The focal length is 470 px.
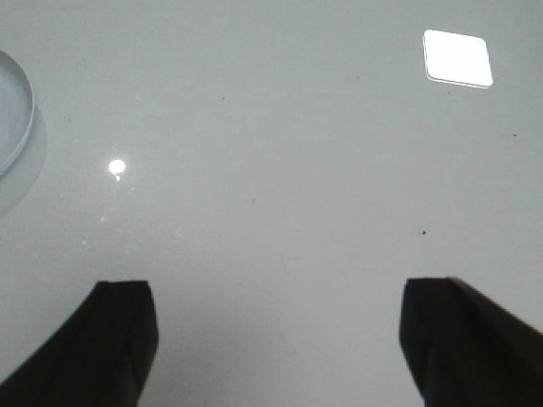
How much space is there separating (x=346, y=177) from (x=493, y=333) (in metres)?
0.344

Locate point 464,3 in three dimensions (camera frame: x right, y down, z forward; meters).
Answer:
(0.235, -0.243, 0.569)

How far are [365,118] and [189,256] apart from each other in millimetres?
221

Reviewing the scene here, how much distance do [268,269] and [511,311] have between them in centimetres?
19.8

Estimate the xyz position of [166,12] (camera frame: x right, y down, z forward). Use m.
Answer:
(-0.112, -0.203, 0.495)

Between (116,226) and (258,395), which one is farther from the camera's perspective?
(116,226)

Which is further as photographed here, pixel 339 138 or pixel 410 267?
pixel 339 138

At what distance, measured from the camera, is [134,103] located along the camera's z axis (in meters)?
0.434

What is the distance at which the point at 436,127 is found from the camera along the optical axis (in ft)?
1.534

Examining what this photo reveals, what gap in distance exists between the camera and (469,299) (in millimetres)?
98

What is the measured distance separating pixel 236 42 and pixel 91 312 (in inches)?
17.14

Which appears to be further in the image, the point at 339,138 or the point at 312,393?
the point at 339,138

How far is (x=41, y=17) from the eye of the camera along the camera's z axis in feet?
1.539

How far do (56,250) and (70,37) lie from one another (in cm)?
22.7

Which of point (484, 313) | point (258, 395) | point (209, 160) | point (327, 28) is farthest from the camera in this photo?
point (327, 28)

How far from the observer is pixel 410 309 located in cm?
10.3

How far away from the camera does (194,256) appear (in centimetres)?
37.1

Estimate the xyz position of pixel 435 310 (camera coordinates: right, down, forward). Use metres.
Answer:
(0.033, 0.022, 0.097)

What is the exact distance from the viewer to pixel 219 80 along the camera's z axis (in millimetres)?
460

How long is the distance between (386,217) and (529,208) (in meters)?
0.138

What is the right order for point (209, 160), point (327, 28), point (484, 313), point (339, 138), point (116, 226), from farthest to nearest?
point (327, 28), point (339, 138), point (209, 160), point (116, 226), point (484, 313)

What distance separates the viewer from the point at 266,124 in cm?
44.2

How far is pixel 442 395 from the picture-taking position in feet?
0.287
